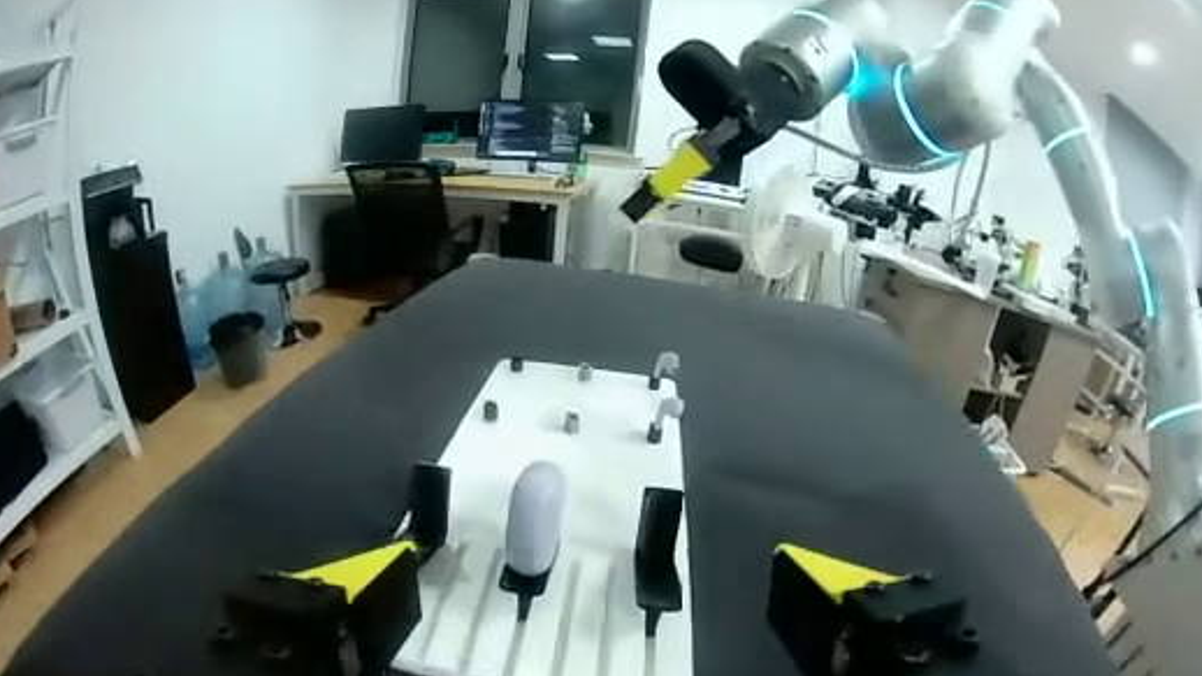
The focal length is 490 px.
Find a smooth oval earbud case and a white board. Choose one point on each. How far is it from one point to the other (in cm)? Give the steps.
Smooth oval earbud case: pixel (530, 519), depth ≈ 20.3 cm
White board: pixel (576, 623), depth ≈ 20.4 cm
Difference in the image plane ≈ 5.6 cm
Depth difference = 20.4 - 20.3 = 0.1 cm
Straight-line distance = sqrt(difference in the image plane^2 + depth difference^2) = sqrt(5.6^2 + 0.1^2) = 5.6 cm
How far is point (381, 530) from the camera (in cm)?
24.8
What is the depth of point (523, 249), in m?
2.40
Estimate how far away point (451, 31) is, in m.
2.56
